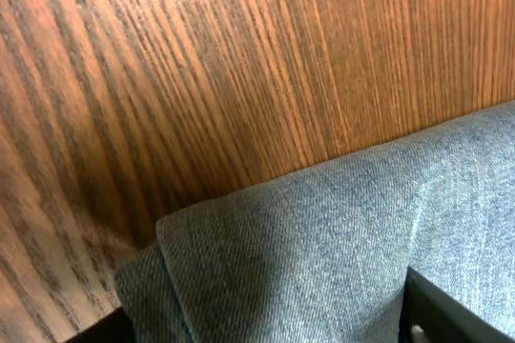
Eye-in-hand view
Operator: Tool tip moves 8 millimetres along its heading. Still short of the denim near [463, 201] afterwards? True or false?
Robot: true
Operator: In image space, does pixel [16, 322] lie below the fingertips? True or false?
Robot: true
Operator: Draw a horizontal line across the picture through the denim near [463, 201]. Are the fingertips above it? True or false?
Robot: false
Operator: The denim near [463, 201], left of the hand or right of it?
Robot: right
